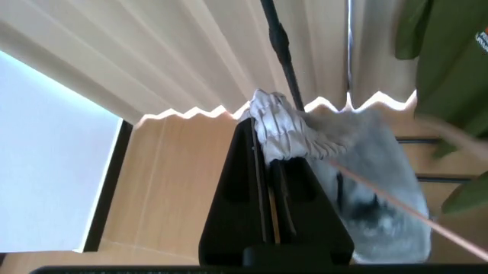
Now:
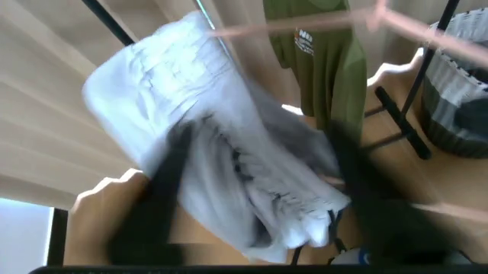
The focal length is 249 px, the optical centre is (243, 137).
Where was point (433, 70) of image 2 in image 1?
out of view
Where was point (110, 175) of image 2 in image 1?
[176, 108]
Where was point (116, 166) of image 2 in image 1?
[182, 101]
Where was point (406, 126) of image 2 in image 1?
out of view
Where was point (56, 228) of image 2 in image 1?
[120, 138]
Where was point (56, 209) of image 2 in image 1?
[124, 121]
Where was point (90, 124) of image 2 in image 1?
[174, 56]
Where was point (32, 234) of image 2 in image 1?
[101, 137]
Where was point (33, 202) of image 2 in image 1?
[107, 109]
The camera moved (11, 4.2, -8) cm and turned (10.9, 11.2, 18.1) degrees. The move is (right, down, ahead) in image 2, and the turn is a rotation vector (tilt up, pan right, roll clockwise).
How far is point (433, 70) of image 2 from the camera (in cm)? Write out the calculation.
Match in image 1: out of view, so can't triangulate
Depth by eye ~ 77.5 cm
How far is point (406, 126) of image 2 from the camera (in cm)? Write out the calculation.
Match in image 1: out of view, so can't triangulate
Depth by eye ~ 106.7 cm
